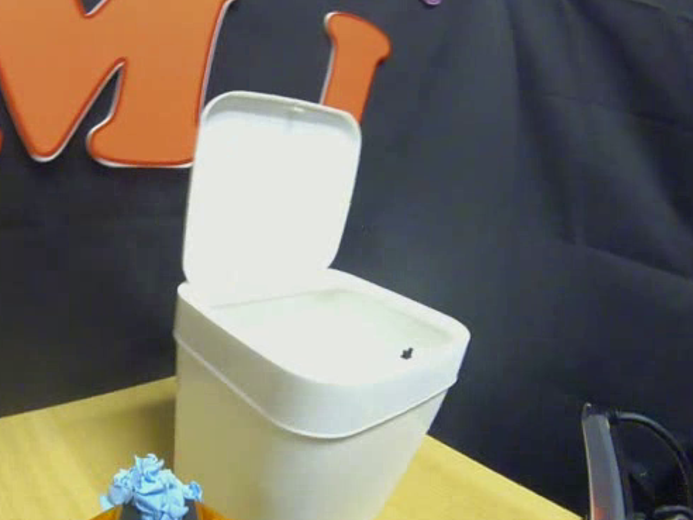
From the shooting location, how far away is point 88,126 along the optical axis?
0.366 meters

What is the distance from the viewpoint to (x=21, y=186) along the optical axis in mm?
332

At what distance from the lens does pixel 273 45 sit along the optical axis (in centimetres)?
51.4

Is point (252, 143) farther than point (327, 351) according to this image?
No

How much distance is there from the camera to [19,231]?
1.135 feet

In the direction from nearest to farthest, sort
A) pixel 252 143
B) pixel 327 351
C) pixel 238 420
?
pixel 238 420 → pixel 252 143 → pixel 327 351

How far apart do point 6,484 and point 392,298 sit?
47.7 centimetres

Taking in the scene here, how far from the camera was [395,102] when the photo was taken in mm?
757

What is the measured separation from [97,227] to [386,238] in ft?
1.955

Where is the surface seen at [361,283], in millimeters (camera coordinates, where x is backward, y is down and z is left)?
(-479, 28, -16)

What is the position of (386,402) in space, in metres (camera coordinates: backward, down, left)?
(-0.285, 0.102, -0.031)

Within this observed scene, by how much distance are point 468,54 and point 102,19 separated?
0.796 metres

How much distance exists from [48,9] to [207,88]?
0.675 ft

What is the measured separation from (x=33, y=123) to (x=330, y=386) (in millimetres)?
354

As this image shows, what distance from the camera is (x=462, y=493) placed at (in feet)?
1.744

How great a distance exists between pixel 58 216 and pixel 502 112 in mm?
923

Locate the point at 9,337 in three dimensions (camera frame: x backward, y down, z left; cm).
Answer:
(-37.4, 9.0, 35.5)

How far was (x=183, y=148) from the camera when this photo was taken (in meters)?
0.465

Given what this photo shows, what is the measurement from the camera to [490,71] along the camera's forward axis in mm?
919

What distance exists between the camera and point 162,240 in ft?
1.611

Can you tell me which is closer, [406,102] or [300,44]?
[300,44]

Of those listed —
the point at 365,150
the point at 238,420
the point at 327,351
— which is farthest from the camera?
the point at 365,150

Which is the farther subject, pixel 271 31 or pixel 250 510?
pixel 271 31
